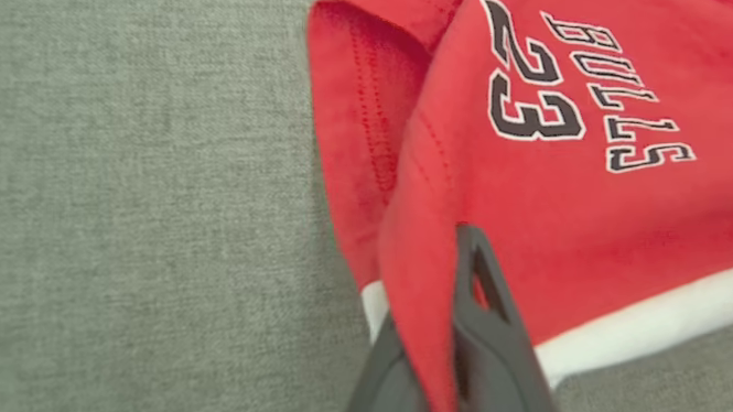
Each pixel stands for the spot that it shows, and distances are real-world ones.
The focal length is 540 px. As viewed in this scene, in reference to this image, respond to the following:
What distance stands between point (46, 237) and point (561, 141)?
0.375 ft

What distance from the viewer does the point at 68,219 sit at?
0.120 meters

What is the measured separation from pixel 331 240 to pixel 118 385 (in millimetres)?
51

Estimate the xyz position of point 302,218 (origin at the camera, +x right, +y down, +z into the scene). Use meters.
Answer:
(-0.015, 0.003, 0.129)

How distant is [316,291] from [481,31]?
72mm

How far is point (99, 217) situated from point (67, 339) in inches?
0.99

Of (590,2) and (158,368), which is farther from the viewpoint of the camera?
(590,2)

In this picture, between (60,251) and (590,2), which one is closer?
(60,251)

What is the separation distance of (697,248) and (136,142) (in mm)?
138

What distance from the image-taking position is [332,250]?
0.129m

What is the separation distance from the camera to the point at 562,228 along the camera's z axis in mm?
116

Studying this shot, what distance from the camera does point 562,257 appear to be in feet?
0.379

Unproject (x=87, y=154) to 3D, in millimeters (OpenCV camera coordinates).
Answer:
(-61, -11, 126)

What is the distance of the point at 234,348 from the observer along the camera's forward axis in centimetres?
11.9

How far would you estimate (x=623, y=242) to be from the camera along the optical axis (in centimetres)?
12.1

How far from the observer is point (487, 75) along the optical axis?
0.122 meters

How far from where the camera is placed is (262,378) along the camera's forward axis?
119mm

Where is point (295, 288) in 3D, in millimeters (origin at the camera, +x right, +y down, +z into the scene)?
(-15, 18, 124)

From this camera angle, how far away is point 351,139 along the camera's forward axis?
5.34 inches

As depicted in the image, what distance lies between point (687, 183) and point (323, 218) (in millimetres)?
90
